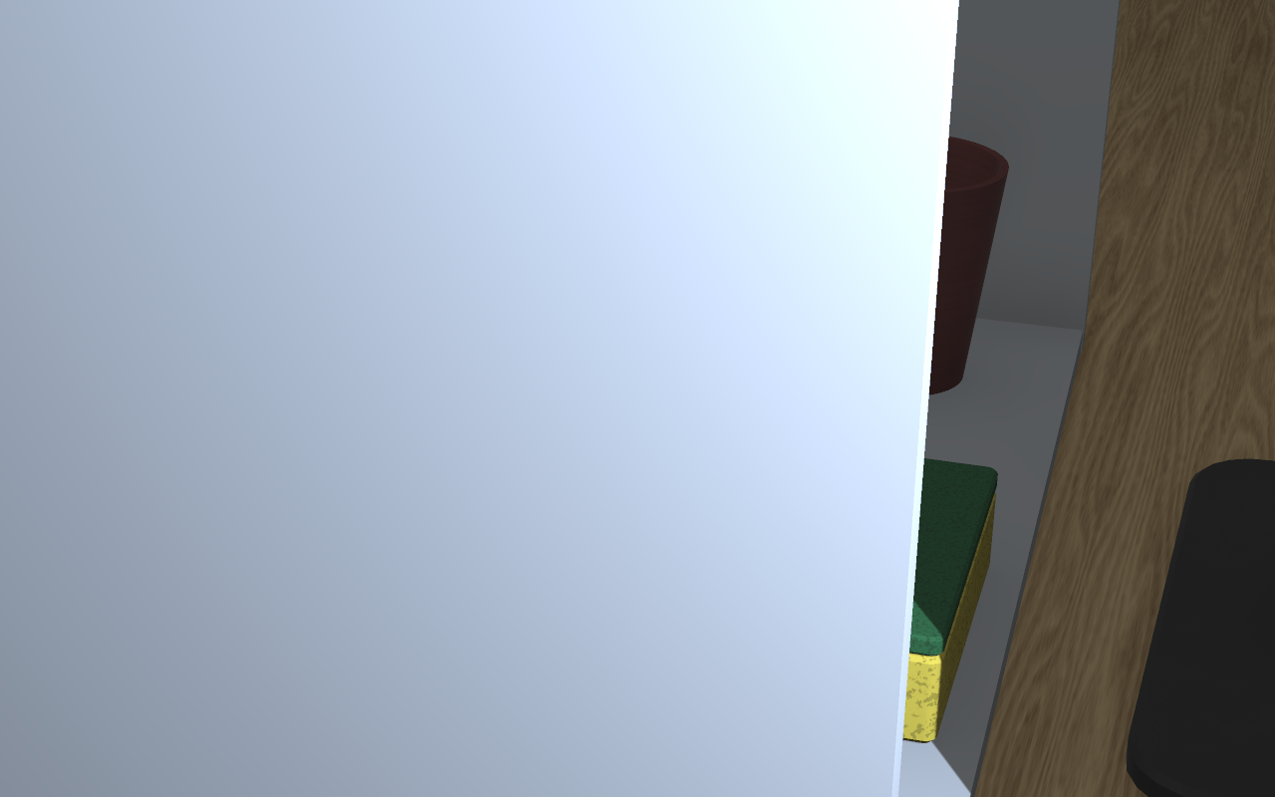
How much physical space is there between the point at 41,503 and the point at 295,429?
5.8cm

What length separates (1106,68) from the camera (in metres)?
0.876

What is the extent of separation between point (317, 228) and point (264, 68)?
0.096ft

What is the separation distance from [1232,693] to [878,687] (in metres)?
0.294

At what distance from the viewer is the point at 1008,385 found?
0.871m

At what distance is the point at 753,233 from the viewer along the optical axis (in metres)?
0.385

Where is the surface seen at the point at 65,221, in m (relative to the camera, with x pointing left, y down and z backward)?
(0.102, -0.032, -0.419)

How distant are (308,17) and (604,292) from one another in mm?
67

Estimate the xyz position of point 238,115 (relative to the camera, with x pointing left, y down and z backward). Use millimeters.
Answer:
(68, -49, -401)

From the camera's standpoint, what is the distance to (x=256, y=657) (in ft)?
1.466

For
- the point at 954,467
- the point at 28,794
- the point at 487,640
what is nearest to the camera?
the point at 487,640

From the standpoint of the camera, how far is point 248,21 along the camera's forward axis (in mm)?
394

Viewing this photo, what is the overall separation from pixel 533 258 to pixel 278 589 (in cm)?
8.8

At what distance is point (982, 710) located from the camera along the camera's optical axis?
2.181 feet

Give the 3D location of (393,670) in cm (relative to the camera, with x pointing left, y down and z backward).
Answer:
(4.6, 5.1, -44.0)

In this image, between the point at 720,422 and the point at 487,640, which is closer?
the point at 720,422

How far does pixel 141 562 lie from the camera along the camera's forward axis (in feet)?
1.459

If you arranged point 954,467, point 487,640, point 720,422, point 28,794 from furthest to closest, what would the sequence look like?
point 954,467 → point 28,794 → point 487,640 → point 720,422

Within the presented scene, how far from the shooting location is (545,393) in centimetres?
40.7

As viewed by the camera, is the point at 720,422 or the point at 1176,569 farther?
the point at 1176,569

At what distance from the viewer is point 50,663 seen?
0.461 meters

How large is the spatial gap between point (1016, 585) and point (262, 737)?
0.337 meters

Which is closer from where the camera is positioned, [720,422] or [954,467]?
[720,422]
